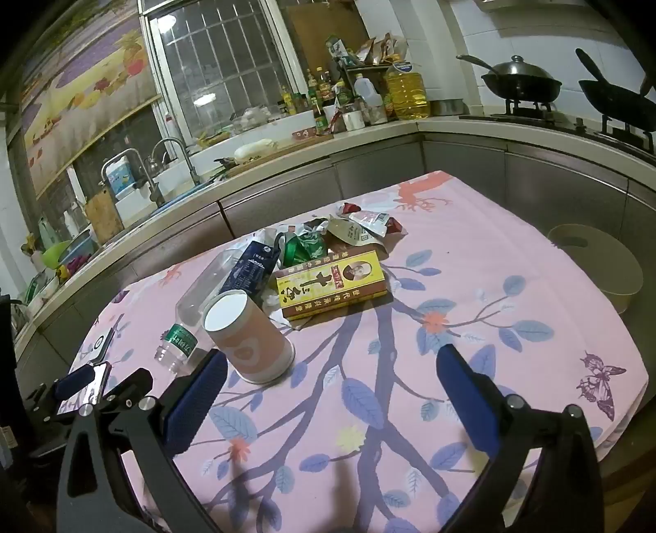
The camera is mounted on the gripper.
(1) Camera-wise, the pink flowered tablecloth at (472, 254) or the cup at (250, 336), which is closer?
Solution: The cup
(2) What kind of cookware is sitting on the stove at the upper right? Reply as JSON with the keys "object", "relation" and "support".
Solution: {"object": "dark pans", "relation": "on", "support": "stove"}
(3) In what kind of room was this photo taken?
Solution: It was taken in a kitchen.
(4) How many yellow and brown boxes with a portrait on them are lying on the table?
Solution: One box
